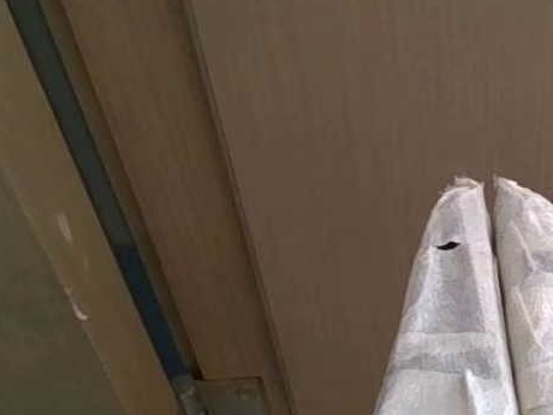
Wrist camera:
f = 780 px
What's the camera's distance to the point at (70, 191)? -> 410 mm
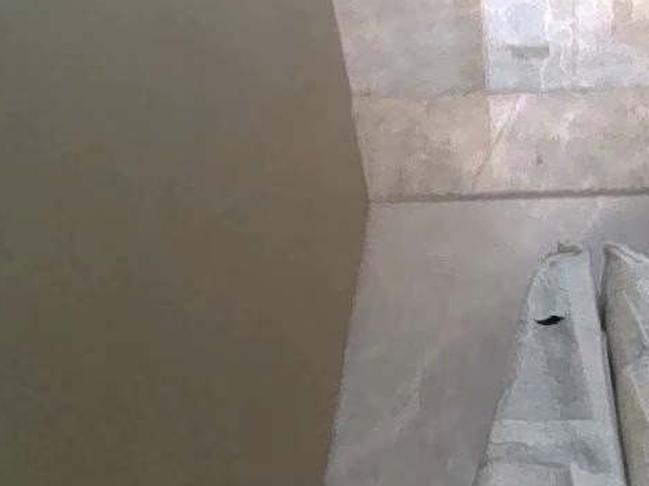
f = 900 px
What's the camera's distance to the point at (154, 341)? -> 542 mm
